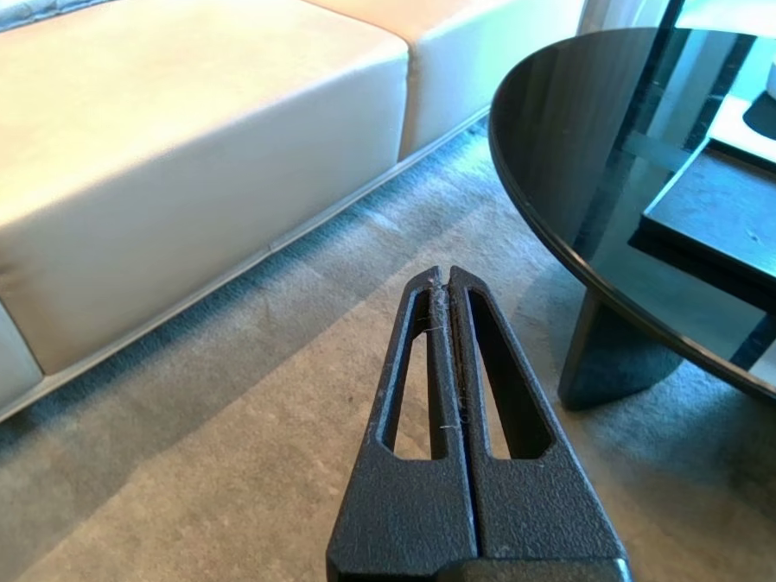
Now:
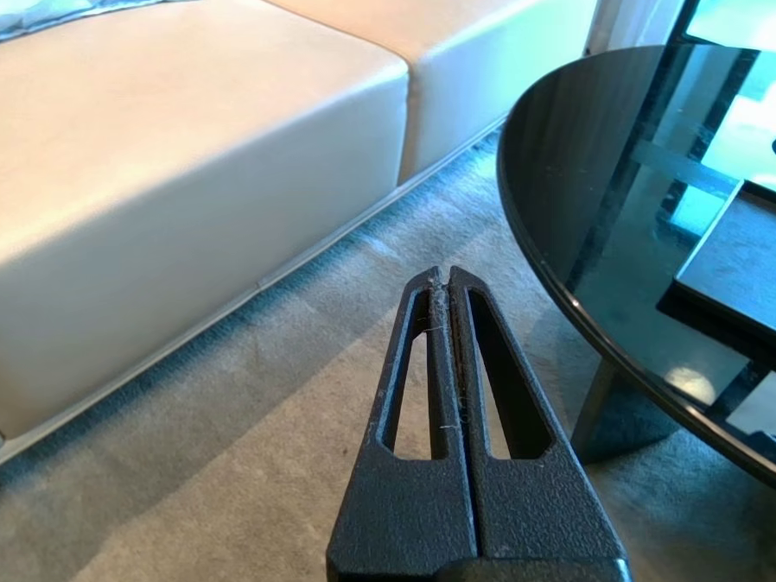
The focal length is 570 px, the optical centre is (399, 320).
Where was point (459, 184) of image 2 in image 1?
[456, 165]
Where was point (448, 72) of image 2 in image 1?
[445, 53]
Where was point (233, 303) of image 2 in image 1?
[247, 262]
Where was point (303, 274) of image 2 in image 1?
[310, 243]
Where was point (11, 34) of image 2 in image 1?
[46, 14]
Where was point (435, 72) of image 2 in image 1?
[433, 52]
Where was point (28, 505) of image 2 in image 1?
[61, 443]
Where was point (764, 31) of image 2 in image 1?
[750, 23]
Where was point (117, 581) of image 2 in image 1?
[144, 507]
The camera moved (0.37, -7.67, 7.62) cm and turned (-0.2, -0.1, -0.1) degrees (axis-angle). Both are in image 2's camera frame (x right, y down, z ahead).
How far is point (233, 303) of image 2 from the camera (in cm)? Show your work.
Same point in image 1: (247, 262)
Lens distortion: small
Without the rotation = (247, 262) rotated by (0.2, 0.1, 0.1) degrees = (248, 260)
Shift in y = 260 - 303 = -43 px
Pixels from centre = 260 - 320 = -60 px
Depth = (focal length * move down - pixels from centre * move ahead) / shift = (570 * (-7.67) - (-60) * 7.62) / (-43) = (-4371.9 - (-457.2)) / (-43) = -3914.7 / (-43) = 91.0 cm
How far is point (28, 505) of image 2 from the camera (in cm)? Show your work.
Same point in image 1: (61, 443)
Lens distortion: small
Without the rotation = (61, 443) rotated by (0.2, 0.1, 0.1) degrees = (62, 440)
Shift in y = 440 - 505 = -65 px
Pixels from centre = 440 - 320 = 120 px
Depth = (focal length * move down - pixels from centre * move ahead) / shift = (570 * (-7.67) - 120 * 7.62) / (-65) = (-4371.9 - 914.4) / (-65) = -5286.3 / (-65) = 81.3 cm
